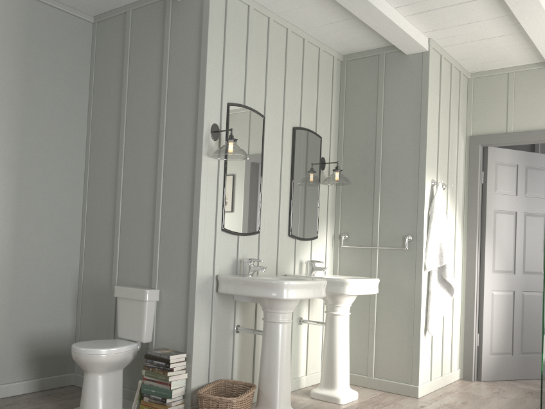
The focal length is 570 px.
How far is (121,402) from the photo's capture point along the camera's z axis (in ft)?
11.4

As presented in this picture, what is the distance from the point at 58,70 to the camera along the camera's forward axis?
4.00 metres

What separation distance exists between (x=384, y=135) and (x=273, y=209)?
49.0 inches

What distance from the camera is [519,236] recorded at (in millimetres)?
5489

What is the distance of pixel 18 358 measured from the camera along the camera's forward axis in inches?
145

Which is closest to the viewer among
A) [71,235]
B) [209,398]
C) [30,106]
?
[209,398]

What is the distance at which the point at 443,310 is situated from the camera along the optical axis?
181 inches

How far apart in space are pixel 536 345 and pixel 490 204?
1.40 m

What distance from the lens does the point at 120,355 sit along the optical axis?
336 cm

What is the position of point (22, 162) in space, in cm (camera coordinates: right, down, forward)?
(-171, -29, 374)

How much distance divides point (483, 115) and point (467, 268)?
1.39 metres

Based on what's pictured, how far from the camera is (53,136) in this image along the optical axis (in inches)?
156

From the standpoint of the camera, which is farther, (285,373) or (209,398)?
(285,373)

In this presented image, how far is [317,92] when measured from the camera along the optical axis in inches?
186

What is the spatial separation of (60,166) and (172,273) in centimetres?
122

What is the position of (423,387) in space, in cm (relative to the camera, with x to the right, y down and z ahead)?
(116, 142, 450)

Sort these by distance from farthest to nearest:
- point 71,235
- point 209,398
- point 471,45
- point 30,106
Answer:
point 471,45
point 71,235
point 30,106
point 209,398

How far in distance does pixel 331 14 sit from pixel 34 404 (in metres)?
3.37

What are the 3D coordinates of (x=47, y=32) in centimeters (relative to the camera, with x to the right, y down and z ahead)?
(-159, -122, 393)

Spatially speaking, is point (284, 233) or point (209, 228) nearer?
point (209, 228)

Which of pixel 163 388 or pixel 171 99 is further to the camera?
pixel 171 99

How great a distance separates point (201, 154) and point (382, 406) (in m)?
2.21

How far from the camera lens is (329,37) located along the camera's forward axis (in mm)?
4643
